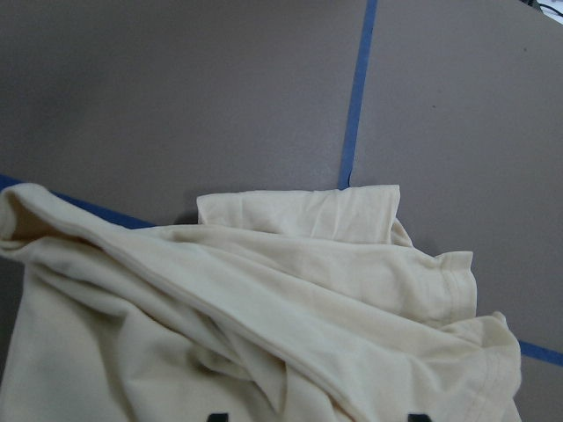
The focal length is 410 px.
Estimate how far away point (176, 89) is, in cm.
27.5
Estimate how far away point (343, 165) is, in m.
0.302
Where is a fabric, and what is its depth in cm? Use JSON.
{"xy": [294, 307], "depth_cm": 22.6}
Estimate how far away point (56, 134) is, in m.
0.236
